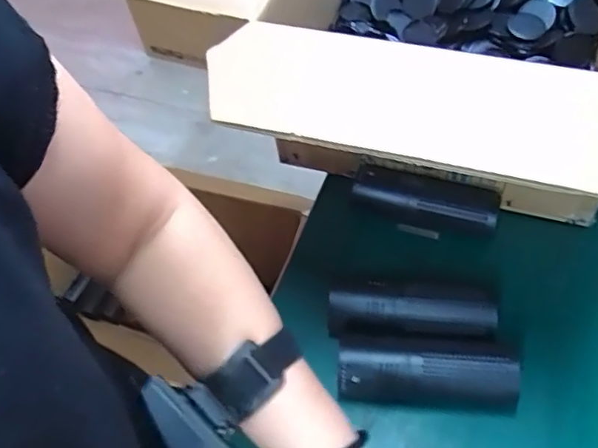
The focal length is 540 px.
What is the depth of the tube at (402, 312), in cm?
54.6
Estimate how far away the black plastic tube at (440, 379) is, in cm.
50.8
